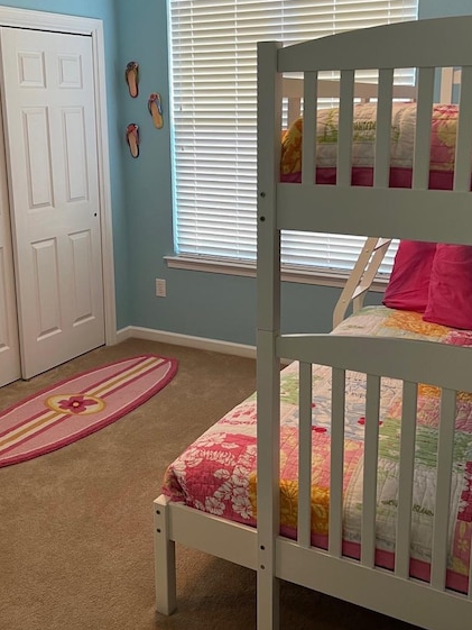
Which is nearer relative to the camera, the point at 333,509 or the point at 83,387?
the point at 333,509

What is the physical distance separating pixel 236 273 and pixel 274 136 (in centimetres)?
258

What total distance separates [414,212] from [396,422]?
817 millimetres

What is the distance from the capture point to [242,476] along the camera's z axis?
200cm

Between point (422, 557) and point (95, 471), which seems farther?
point (95, 471)

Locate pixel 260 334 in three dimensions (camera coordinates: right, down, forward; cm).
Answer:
(6, 5, 184)

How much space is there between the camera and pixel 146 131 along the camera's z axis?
4.29 meters

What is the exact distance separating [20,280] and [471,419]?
2543 mm

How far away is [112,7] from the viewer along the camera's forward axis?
4150mm

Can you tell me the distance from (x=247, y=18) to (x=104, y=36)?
90 centimetres

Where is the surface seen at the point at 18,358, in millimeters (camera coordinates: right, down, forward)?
(-1199, 238, 3940)

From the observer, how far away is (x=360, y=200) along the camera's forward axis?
159cm

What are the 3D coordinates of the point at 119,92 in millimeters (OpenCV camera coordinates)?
(-720, -1370, 4296)

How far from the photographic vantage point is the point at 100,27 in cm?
406

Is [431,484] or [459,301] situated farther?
[459,301]

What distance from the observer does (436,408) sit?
7.37 feet

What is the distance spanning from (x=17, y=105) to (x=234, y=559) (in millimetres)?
2634

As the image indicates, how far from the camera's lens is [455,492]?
1824 millimetres

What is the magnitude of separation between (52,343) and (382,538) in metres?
2.72

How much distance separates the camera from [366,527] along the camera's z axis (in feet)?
5.93

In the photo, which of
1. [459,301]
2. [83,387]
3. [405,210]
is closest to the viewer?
[405,210]

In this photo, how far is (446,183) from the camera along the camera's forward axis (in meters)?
1.56

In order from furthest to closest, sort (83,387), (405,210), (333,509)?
(83,387)
(333,509)
(405,210)
